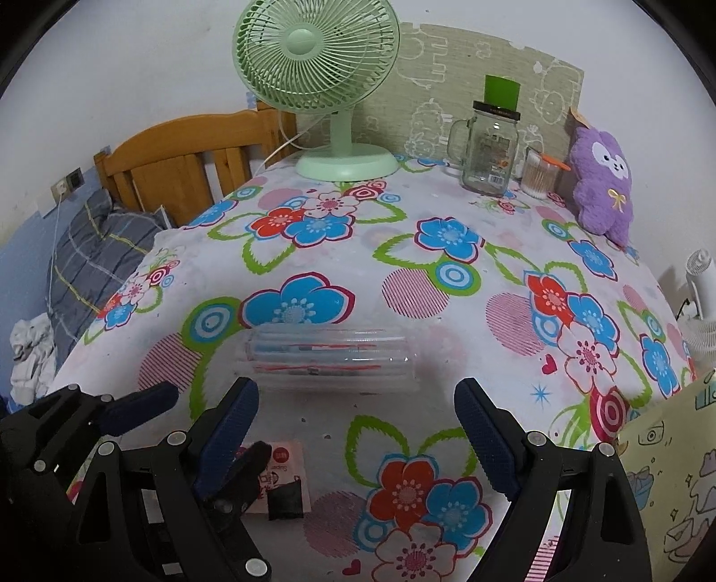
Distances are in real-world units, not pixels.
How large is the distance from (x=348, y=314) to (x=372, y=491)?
0.395ft

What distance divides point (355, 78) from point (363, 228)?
0.192 metres

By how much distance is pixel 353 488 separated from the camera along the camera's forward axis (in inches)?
4.66

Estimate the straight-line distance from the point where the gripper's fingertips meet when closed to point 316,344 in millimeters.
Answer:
41

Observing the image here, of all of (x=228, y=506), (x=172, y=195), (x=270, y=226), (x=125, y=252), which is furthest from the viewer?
(x=172, y=195)

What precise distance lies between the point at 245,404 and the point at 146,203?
1.025 metres

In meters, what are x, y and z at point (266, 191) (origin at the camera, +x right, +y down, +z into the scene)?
(-0.128, -0.164, 0.355)

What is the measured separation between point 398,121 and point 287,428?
20.70 inches

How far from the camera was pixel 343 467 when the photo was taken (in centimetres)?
12.6

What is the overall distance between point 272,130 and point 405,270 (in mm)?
456

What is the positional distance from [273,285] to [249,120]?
1.559 ft

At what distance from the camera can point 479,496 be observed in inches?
4.33

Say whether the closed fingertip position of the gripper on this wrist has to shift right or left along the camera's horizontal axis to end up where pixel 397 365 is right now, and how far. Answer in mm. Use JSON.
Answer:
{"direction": "right", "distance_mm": 24}

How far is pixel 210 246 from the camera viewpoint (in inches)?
10.39

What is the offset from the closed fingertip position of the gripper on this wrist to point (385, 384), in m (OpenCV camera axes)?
(0.017, 0.010, 0.031)

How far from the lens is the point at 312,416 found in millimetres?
146

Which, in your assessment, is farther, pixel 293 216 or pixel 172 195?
pixel 172 195

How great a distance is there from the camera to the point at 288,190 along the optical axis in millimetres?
353

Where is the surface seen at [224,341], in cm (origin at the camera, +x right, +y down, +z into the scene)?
(-9.4, 2.5, 18.1)

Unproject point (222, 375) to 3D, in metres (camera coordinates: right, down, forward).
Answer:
(-0.087, 0.045, 0.162)

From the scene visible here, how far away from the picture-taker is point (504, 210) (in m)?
0.326

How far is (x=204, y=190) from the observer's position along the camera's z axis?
0.646 metres

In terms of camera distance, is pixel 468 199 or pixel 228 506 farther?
pixel 468 199

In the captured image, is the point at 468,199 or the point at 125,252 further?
the point at 125,252

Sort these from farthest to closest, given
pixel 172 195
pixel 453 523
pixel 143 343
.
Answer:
pixel 172 195 > pixel 143 343 > pixel 453 523

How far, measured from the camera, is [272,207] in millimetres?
322

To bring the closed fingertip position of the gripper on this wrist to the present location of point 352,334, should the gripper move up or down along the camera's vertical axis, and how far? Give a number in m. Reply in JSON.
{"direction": "up", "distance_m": 0.020}
